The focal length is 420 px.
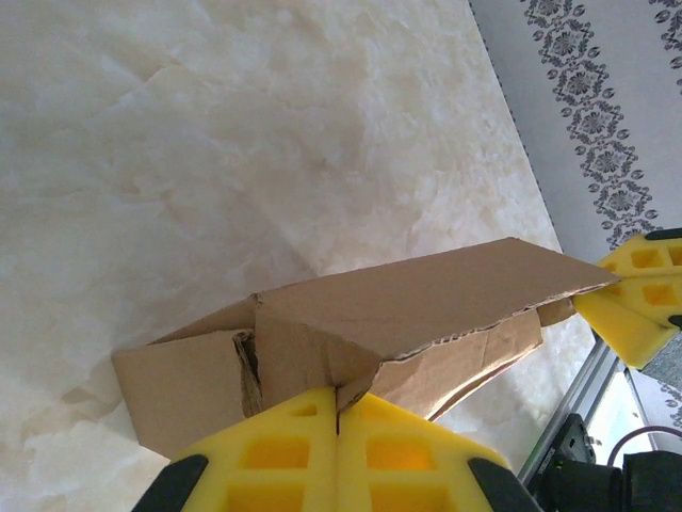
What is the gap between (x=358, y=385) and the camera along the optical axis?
0.276ft

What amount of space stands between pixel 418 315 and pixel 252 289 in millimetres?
193

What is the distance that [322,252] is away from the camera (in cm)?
32.5

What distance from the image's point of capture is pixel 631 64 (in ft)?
1.782

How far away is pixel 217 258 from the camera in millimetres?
270

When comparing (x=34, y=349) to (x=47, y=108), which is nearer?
(x=34, y=349)

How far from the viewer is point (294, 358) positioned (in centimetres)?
10.3

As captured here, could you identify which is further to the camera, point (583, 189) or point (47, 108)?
point (583, 189)

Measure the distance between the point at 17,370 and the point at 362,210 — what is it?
0.259 metres

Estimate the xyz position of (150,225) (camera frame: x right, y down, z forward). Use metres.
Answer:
(-0.109, -0.020, 0.248)

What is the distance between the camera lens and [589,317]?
0.184 meters

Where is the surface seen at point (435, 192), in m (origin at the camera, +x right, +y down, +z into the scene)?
(0.105, -0.070, 0.436)

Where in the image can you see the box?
[426,300]

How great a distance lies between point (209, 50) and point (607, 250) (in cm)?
62.2

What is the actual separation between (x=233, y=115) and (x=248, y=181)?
50 mm

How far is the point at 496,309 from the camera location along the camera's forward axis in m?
0.113

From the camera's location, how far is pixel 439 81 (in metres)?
0.488

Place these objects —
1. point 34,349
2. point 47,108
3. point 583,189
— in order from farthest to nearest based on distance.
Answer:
point 583,189 → point 47,108 → point 34,349
